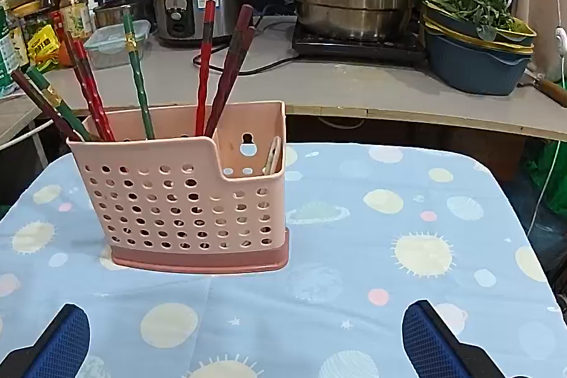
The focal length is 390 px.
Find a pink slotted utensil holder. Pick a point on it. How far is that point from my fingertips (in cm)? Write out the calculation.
Where the fingertips would meet: at (249, 307), depth ≈ 12.9 cm
Pink slotted utensil holder: at (179, 202), depth ≈ 32.8 cm
Ahead = object depth − fingertip depth = 32.8 − 12.9 = 19.9 cm
Right of the fingertips ≈ -5.8 cm
Down from the fingertips ≈ -3.5 cm
Straight-line distance = √(ahead² + right² + down²) = √(19.9² + (-5.8)² + (-3.5)²) = 21.0 cm
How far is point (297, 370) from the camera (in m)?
0.283
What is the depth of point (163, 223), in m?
0.348
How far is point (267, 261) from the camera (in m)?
0.369
